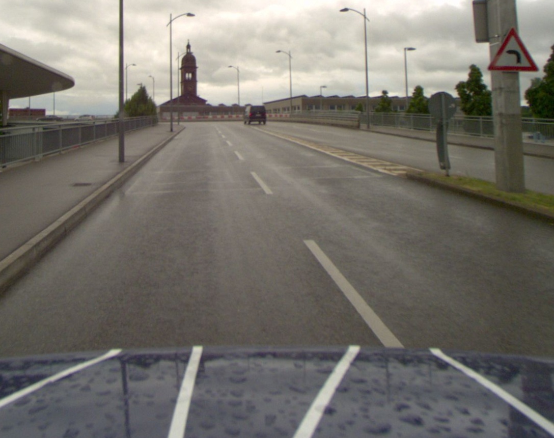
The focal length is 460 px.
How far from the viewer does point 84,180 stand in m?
9.94

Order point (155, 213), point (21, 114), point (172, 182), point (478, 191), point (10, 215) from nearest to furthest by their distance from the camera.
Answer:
1. point (10, 215)
2. point (155, 213)
3. point (478, 191)
4. point (172, 182)
5. point (21, 114)

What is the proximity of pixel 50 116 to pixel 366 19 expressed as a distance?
55.4 meters

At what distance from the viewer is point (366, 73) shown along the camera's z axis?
32912 mm

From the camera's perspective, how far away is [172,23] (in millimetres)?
30749

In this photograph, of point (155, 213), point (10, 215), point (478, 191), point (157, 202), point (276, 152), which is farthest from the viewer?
point (276, 152)

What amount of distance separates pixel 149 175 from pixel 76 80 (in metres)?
25.7

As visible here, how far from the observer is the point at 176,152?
18.3m

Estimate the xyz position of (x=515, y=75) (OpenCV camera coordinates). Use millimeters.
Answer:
(3757, -2328, 7878)

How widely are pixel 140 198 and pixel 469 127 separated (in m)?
21.7

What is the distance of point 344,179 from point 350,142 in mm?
12339

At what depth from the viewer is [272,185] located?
10.3 metres

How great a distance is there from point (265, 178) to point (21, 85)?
25493 mm

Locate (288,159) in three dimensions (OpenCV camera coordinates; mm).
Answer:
(293, -1949, 15390)

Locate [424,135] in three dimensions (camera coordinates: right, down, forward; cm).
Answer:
(794, -475, 2704)

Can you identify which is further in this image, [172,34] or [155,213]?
[172,34]

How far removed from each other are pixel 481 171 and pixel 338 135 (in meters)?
15.4

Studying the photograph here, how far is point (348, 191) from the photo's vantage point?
9501 mm

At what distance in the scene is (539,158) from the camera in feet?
56.6

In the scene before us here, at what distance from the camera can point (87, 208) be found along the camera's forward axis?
730 centimetres

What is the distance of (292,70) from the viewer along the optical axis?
183 feet

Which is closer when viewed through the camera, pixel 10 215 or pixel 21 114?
pixel 10 215

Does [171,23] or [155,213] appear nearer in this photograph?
[155,213]
